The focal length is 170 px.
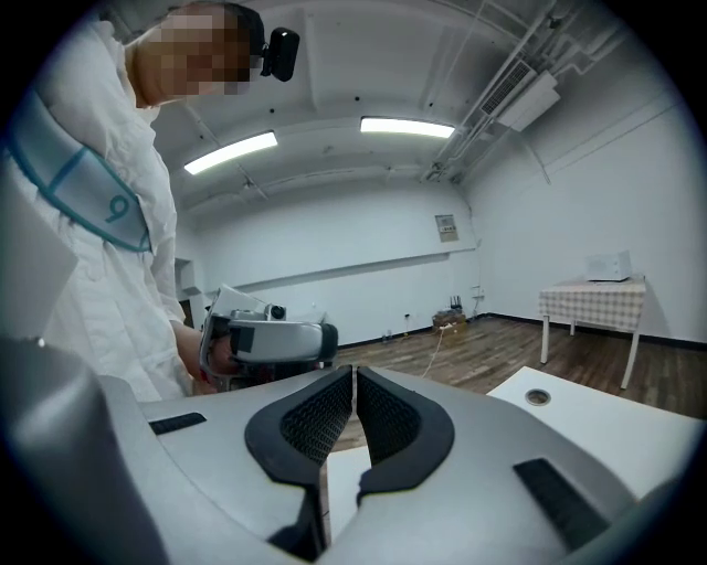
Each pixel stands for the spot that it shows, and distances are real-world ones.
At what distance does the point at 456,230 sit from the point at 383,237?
153.1 centimetres

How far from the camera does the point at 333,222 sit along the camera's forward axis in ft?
8.980

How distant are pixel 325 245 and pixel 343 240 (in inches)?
12.22

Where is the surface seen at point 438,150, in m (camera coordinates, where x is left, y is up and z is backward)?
(-1.471, 2.358, -2.283)

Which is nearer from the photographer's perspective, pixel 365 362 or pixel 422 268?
pixel 365 362

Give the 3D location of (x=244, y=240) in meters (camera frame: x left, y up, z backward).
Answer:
(1.946, 0.803, -2.624)

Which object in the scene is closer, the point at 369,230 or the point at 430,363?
the point at 430,363

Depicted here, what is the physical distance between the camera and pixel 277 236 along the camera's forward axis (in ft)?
8.767

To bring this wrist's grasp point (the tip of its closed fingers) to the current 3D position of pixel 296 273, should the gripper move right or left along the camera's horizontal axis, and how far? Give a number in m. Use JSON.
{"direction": "left", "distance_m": 0.950}

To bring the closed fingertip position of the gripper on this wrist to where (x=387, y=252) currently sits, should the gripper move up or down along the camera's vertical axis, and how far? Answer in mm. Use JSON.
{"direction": "up", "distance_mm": 616}

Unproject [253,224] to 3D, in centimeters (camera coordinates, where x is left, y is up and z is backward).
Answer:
(179.2, 108.0, -263.5)

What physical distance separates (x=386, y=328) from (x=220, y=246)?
337.7cm

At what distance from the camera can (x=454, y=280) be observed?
9.563 feet

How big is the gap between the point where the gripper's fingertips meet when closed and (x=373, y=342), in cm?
287.4

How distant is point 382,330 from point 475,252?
246.1 centimetres

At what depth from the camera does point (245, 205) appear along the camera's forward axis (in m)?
2.616

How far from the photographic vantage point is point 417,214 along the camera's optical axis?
2.847 m

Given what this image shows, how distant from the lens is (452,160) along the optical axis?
7.502 ft

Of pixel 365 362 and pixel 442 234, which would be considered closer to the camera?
pixel 365 362

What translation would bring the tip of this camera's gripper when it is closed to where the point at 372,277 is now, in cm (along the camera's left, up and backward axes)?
(-32.8, 17.9, -272.3)

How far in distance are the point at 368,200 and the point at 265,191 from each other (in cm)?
182.3

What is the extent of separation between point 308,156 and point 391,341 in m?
3.295

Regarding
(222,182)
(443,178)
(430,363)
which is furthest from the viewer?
(443,178)

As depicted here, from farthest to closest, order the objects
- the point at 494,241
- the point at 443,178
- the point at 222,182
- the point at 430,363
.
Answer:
1. the point at 443,178
2. the point at 494,241
3. the point at 222,182
4. the point at 430,363

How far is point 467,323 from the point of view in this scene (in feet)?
8.880

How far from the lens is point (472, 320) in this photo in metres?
2.818

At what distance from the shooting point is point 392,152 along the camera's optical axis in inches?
94.19
